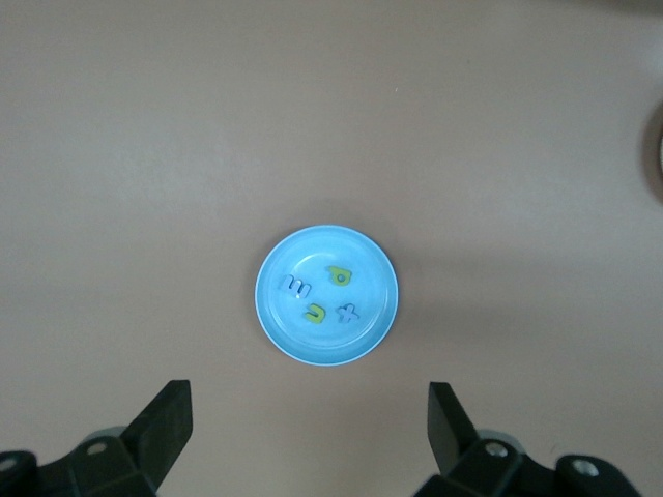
The z-distance from the camera to the surface at (284, 466) is 0.61 m.
The Euclidean distance from the surface at (145, 227) to the surface at (581, 30) measures 0.68 m.
The depth of the surface at (348, 147) is 0.57 m.
The segment joining the surface at (348, 147) and the surface at (260, 311) has a length of 0.26 m.
